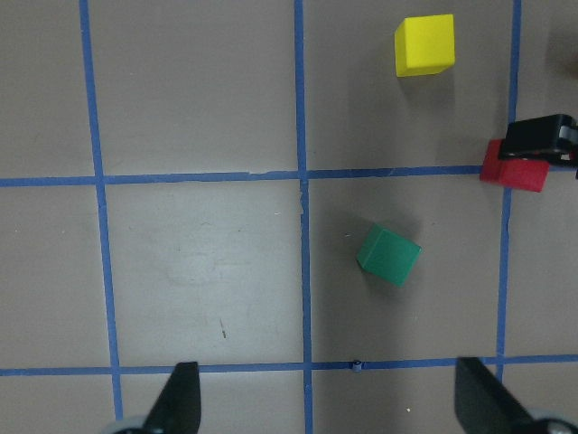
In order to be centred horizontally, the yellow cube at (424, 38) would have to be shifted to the left.
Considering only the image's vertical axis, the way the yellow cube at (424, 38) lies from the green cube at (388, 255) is up.
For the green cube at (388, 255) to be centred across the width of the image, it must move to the left.
